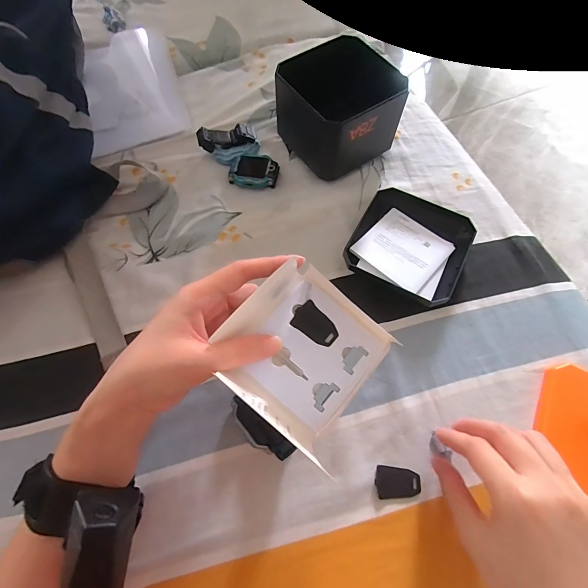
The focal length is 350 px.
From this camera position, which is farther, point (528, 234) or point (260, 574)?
point (528, 234)

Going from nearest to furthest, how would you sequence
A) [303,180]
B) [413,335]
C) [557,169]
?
[413,335] < [303,180] < [557,169]

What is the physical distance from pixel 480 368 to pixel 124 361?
0.285 m

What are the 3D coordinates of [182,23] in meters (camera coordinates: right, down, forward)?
(-0.171, -0.413, 0.528)

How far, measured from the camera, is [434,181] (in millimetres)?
390

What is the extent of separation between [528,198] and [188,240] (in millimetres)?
871

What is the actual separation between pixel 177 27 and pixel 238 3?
108mm

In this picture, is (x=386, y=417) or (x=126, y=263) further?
(x=126, y=263)

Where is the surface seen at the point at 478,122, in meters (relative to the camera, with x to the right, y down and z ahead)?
(0.497, -0.464, 0.932)

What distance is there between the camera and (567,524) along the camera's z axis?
0.179m

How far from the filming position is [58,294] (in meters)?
0.338

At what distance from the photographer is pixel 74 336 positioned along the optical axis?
0.328m

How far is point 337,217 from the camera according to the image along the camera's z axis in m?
0.369

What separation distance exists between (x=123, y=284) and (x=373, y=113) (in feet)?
0.977

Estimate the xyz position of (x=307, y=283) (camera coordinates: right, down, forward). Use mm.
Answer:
(9, -8, 249)

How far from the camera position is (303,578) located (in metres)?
0.251

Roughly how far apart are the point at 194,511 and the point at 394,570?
154 mm

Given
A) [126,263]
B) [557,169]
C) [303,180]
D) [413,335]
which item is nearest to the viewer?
[413,335]

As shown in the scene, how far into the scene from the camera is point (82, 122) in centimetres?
35.4

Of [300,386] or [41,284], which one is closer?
[300,386]

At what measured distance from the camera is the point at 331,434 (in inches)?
11.02

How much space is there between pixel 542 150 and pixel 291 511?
1098 mm

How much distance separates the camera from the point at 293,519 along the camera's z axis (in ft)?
0.859
